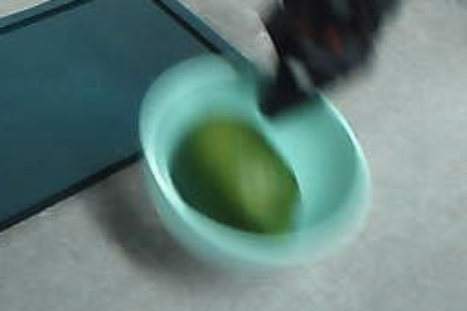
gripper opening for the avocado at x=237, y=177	76 mm
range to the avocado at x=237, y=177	458 mm
